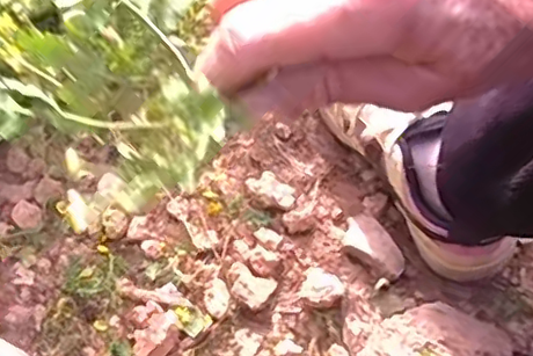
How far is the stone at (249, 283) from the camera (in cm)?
58.3
